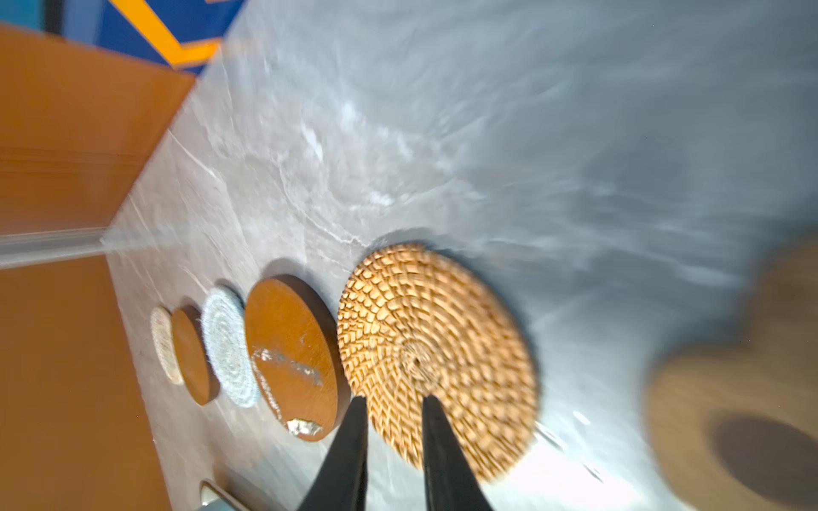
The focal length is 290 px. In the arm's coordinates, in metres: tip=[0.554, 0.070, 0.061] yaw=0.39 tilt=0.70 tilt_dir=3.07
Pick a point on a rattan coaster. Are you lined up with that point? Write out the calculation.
Rattan coaster: pixel (427, 331)
Spot straight below the gripper: (449, 358)
Offset right in the image ≈ -0.012 m
Offset up in the image ≈ 0.008 m
Image right, in the arm's axes = (cos(yaw), sin(yaw)) = (cos(0.39), sin(0.39)) = (0.925, 0.380)
Image up, in the arm's axes = (-sin(yaw), cos(yaw)) = (-0.380, 0.925)
Move = offset right × image right + offset up × image up = -0.012 × (0.925, 0.380) + 0.008 × (-0.380, 0.925) = (-0.014, 0.003) m
New position = tip + move = (0.554, 0.070) + (-0.014, 0.003) = (0.540, 0.073) m
Length of the move = √((-0.014)² + 0.003²) = 0.014 m
Lined up (within 0.02 m)? 0.014 < 0.02, so yes
